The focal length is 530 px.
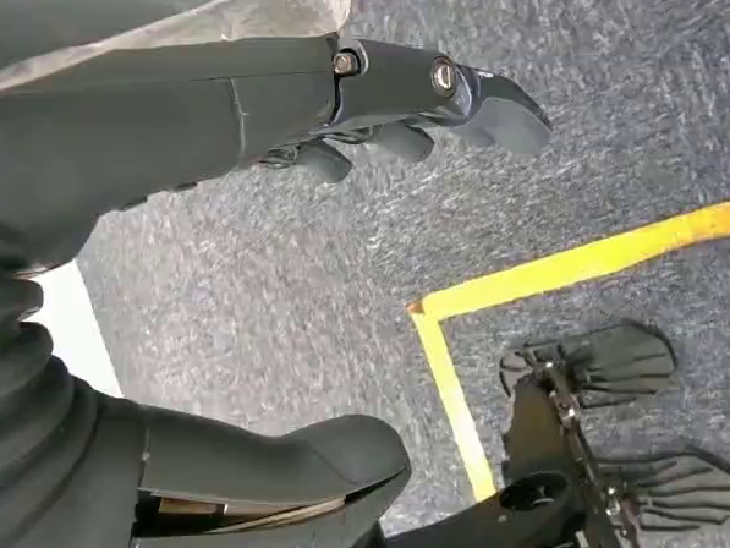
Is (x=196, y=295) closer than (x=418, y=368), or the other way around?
(x=418, y=368)

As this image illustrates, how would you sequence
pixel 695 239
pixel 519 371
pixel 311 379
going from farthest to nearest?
pixel 311 379, pixel 519 371, pixel 695 239

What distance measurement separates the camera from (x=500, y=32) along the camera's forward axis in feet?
2.103

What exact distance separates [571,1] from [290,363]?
0.803 meters

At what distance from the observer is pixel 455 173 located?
735 mm

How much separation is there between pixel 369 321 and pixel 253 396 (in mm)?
426

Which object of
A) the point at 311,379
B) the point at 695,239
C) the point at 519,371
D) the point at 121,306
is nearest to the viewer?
the point at 695,239

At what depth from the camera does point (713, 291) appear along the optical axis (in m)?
0.553

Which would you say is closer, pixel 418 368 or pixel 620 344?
pixel 620 344

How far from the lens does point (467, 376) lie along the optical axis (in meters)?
0.801

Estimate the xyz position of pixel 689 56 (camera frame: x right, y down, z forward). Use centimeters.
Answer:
(33.8, -22.7, 51.8)

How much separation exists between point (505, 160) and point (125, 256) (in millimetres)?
1125

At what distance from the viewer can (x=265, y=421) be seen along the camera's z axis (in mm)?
1176

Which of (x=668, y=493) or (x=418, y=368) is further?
(x=418, y=368)

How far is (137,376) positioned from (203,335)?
1.332 feet

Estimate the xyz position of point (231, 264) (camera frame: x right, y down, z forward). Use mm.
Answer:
(-282, -20, 1142)

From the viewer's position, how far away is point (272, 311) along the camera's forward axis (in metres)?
1.087

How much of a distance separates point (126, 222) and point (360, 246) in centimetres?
79.3

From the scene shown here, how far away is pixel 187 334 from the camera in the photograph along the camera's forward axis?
1.319m

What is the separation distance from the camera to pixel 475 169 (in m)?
0.712

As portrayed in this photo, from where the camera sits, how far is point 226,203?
1105mm

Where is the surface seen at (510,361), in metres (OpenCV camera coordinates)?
(0.206, 0.124, 0.727)

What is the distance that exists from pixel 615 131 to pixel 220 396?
1043mm
